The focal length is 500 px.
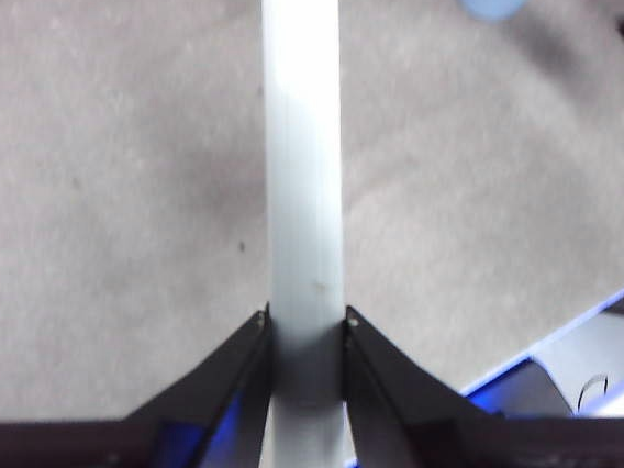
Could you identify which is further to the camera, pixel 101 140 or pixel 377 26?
pixel 377 26

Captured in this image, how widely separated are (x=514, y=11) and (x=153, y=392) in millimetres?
395

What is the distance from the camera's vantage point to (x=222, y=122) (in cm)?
36.5

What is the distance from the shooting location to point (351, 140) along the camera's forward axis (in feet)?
1.204

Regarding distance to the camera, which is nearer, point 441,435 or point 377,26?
point 441,435

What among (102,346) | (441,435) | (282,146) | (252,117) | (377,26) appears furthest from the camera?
(377,26)

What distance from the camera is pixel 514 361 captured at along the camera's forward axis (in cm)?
33.4

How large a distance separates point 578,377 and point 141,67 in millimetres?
1091

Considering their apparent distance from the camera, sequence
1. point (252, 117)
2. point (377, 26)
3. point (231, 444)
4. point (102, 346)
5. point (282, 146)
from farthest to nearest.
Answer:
point (377, 26), point (252, 117), point (102, 346), point (282, 146), point (231, 444)

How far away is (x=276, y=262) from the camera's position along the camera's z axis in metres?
0.116

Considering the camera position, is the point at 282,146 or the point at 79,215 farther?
the point at 79,215

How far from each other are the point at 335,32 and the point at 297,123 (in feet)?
0.079

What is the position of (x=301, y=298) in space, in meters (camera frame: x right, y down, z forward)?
(-0.002, 0.015, 0.114)

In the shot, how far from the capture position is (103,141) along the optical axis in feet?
1.170

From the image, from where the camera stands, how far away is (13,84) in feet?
1.197

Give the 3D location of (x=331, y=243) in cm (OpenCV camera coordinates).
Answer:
(0.4, 0.2, 11.5)

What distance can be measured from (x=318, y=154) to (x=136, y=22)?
1.105 ft

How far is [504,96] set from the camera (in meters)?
0.384

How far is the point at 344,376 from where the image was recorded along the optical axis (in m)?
0.120

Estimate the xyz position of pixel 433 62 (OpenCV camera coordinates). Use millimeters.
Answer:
(95, -135, 389)

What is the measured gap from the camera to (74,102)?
0.363 metres

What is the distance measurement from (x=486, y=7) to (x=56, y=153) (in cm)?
34.3

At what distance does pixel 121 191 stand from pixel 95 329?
9.4 cm
